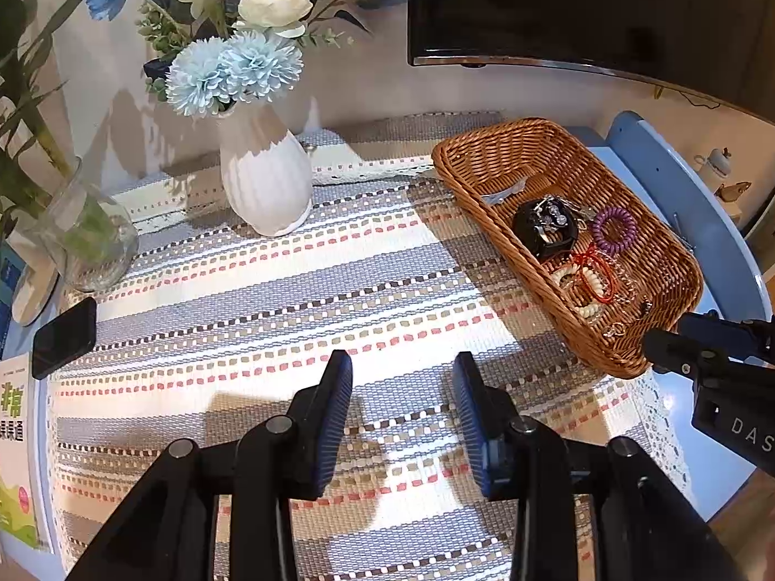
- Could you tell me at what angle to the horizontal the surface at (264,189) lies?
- ~77°.
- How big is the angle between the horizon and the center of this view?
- ~61°.
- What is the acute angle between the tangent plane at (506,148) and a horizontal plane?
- ~74°.
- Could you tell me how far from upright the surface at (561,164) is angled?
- ~26°.
